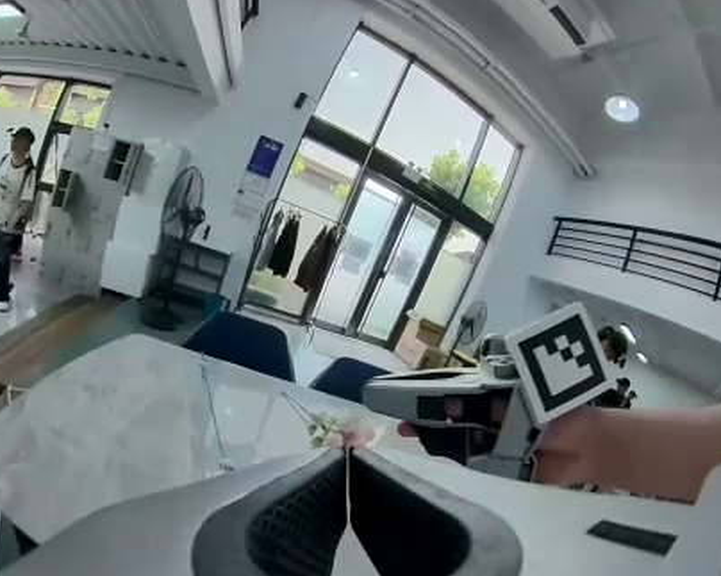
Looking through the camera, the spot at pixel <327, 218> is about 163 inches away.
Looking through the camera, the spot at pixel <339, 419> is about 33 inches away.
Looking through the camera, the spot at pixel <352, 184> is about 167 inches away.
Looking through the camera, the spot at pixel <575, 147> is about 189 inches away.
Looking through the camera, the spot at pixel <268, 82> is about 129 inches away.
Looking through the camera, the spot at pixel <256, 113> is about 131 inches away.
